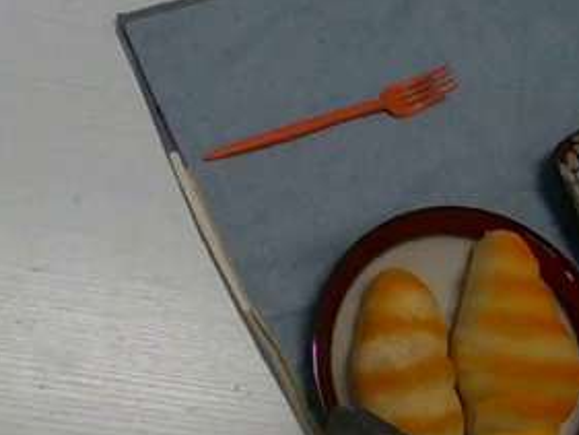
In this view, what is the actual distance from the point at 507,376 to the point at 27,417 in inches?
10.81

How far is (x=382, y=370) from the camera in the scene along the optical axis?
18.59 inches

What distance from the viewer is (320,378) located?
48.0 centimetres

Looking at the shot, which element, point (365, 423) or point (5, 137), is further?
point (5, 137)

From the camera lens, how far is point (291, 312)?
504 millimetres

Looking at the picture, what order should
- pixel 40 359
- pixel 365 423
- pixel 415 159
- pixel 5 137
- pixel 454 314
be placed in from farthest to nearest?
pixel 415 159 > pixel 454 314 > pixel 5 137 > pixel 40 359 > pixel 365 423

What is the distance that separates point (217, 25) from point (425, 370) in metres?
0.262

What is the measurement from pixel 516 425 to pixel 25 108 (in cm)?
34.9

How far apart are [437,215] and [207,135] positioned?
15.5cm

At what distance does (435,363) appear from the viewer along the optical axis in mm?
478

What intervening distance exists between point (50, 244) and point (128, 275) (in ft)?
0.167

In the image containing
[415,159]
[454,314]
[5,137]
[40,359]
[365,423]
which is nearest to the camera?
[365,423]

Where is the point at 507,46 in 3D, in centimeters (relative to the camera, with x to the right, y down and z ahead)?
(14.8, -11.7, 62.4)

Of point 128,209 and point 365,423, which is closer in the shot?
point 365,423

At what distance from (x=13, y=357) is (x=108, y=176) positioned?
0.129 m

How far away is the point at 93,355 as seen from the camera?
46.1cm

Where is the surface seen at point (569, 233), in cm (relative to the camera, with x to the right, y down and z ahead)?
(18.4, 1.4, 58.8)

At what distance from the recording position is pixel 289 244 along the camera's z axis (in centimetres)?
51.9

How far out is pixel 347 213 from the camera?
0.539 meters

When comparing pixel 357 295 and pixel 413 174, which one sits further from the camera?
pixel 413 174

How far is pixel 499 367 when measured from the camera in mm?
482

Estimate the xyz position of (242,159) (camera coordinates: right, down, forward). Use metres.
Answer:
(-0.031, -0.036, 0.531)

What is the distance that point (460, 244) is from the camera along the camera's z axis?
55.4cm
